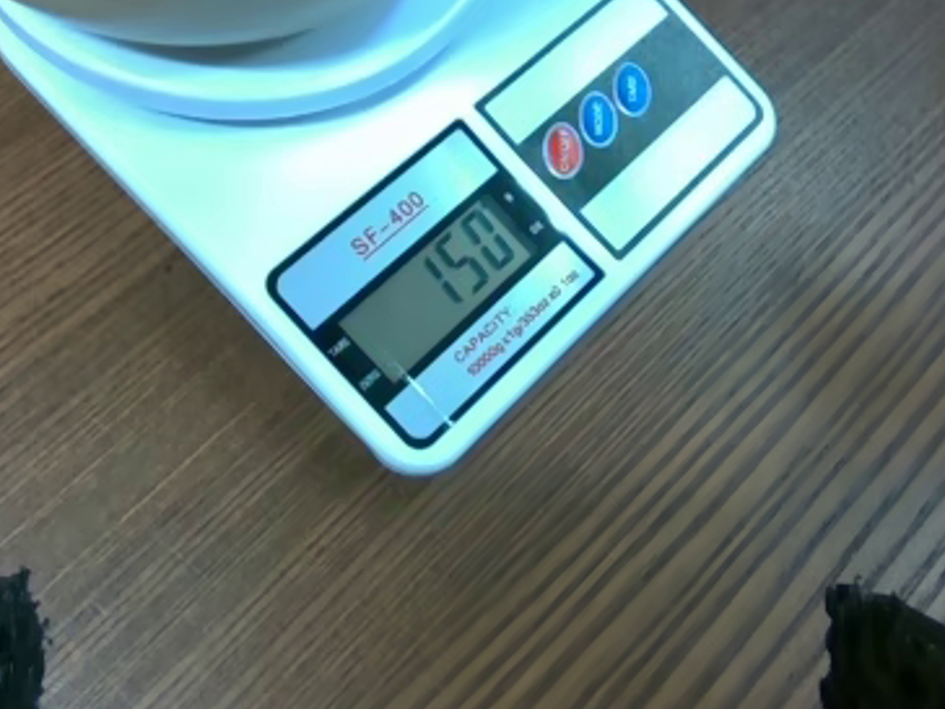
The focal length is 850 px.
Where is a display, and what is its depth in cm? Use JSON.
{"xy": [434, 292], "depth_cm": 20.8}
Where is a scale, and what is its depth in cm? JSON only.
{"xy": [424, 172], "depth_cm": 21.3}
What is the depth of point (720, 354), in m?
0.234
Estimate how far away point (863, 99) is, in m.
0.267
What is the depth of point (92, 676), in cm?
19.1
